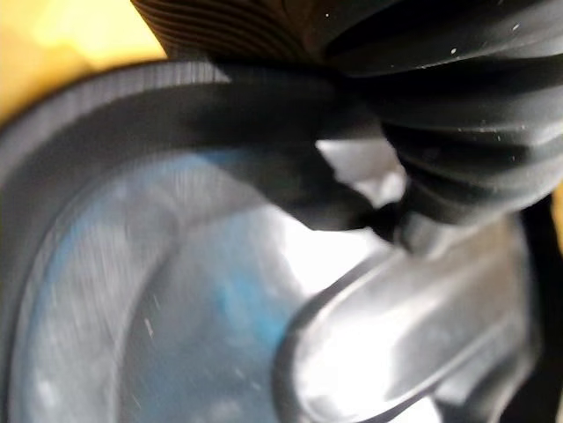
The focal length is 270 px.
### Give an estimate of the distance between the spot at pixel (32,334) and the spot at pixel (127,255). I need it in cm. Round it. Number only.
3

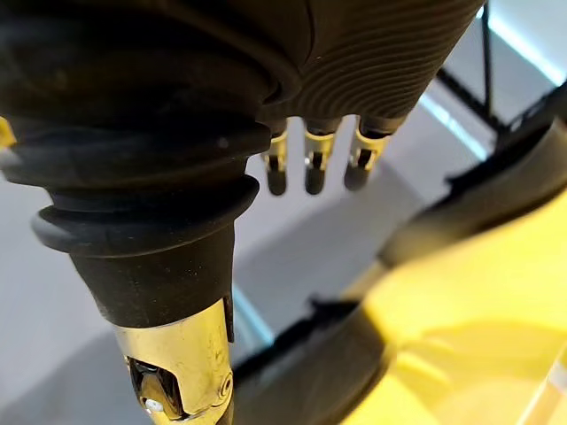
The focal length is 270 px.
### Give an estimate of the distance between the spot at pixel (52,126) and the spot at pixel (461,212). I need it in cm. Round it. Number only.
29

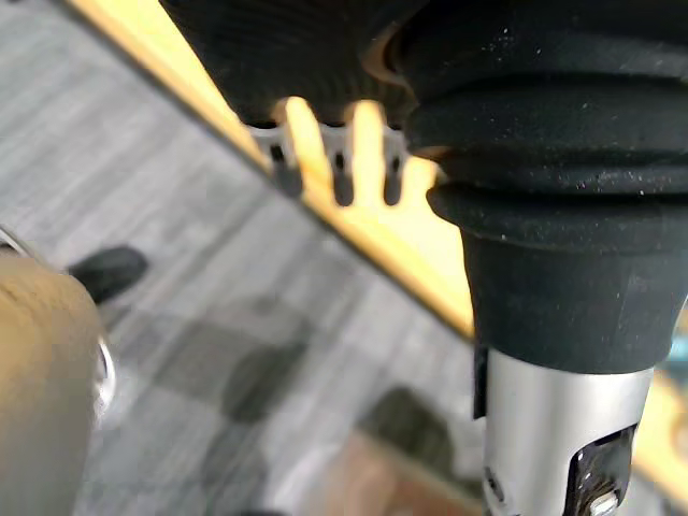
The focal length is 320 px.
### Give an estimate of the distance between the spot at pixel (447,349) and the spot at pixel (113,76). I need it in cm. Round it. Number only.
73

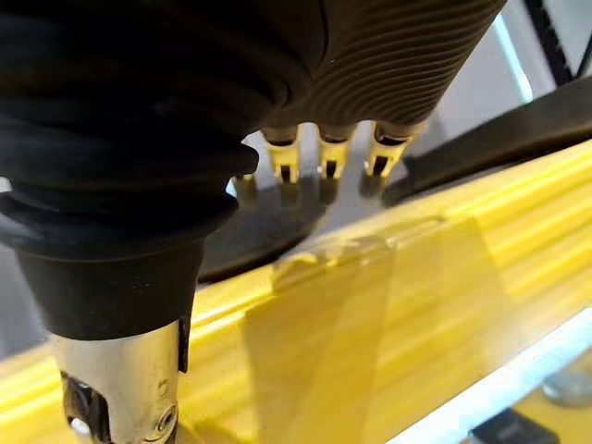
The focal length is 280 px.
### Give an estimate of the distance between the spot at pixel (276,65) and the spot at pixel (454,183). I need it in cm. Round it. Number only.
12

